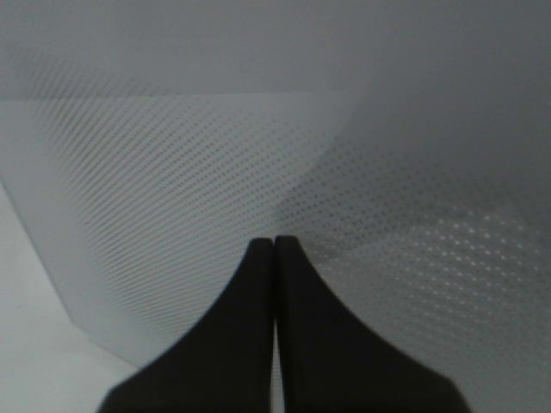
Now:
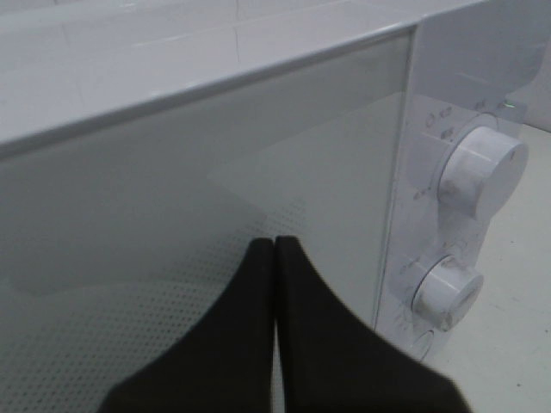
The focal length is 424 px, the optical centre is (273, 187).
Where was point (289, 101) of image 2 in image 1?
out of view
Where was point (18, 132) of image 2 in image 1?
out of view
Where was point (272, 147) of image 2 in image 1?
out of view
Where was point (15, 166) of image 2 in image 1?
out of view
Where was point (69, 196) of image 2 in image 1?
out of view
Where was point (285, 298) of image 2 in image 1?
on the gripper
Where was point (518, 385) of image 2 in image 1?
out of view
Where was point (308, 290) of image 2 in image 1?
on the gripper
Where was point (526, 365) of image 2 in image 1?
out of view
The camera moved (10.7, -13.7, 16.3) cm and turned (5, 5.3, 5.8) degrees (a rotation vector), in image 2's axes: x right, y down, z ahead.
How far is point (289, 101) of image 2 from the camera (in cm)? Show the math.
Match in image 1: out of view, so can't triangulate
Estimated depth: about 11.2 cm
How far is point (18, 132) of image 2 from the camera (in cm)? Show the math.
Match in image 1: out of view, so can't triangulate
Estimated depth: about 7.8 cm
